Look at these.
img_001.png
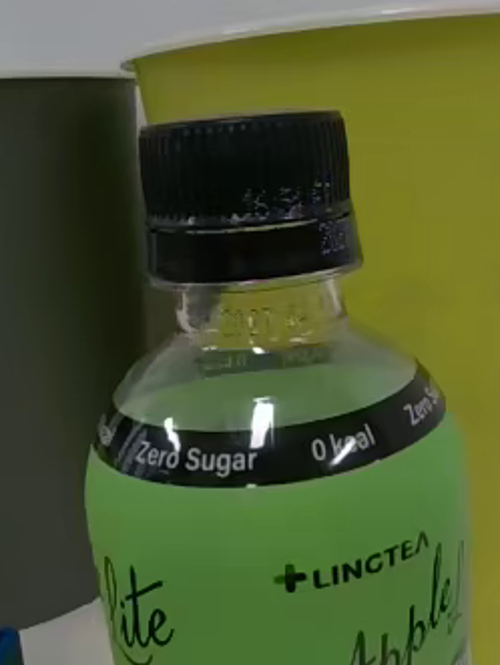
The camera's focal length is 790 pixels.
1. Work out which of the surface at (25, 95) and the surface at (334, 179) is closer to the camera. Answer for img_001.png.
surface at (334, 179)
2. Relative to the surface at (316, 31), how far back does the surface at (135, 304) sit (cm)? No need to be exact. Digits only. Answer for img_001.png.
17
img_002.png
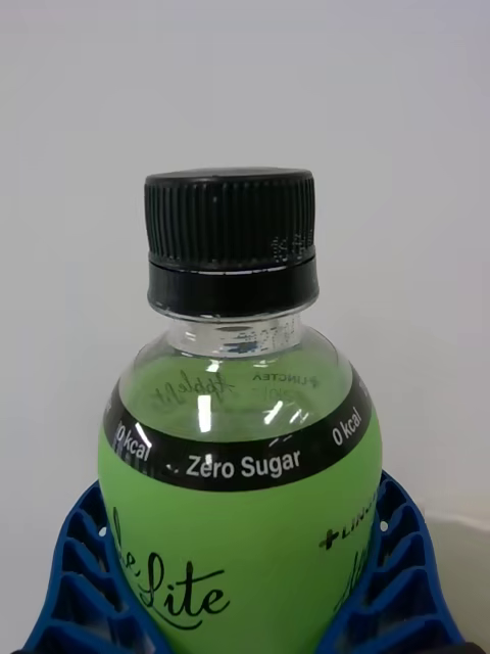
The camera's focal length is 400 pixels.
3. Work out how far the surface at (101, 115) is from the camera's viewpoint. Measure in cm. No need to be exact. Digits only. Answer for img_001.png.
33
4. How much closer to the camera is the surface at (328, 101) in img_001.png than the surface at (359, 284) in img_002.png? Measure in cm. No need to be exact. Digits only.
6
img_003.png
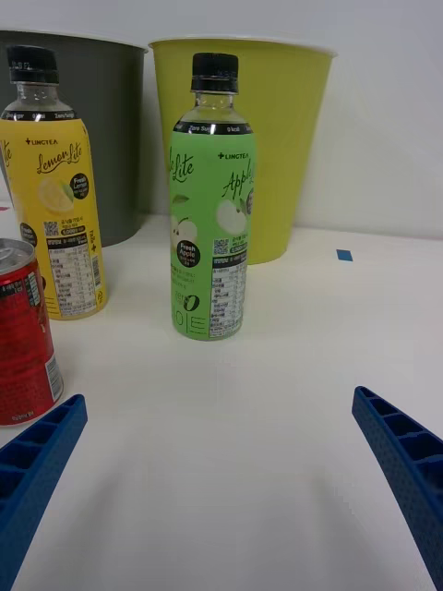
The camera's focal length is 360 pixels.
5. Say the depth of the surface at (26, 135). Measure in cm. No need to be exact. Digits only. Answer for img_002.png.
30
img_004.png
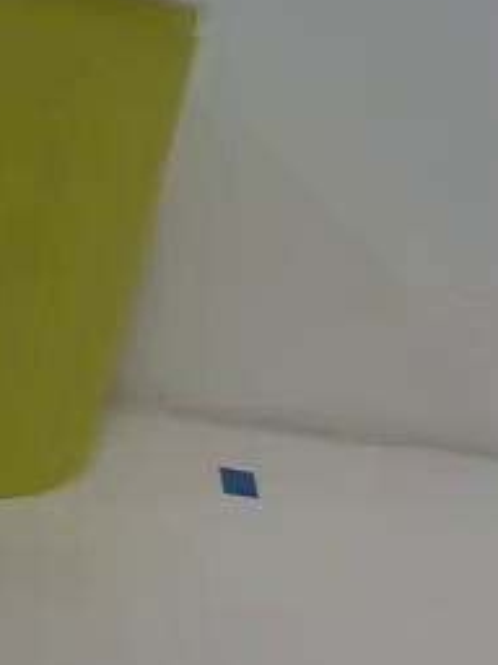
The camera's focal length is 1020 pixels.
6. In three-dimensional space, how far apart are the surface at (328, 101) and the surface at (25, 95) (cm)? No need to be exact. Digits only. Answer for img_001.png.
13
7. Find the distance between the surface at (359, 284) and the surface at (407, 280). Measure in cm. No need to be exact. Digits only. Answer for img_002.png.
3
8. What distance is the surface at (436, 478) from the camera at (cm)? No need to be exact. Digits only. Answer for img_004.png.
62
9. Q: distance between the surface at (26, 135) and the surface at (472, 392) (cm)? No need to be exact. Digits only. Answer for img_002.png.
38
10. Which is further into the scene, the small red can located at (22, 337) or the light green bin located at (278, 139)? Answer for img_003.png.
light green bin
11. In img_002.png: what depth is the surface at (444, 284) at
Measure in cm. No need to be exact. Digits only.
28
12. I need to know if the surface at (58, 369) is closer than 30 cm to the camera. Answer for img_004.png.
No.
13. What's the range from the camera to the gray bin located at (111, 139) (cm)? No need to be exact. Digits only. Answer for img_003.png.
42
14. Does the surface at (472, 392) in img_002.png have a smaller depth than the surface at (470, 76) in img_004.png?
Yes.
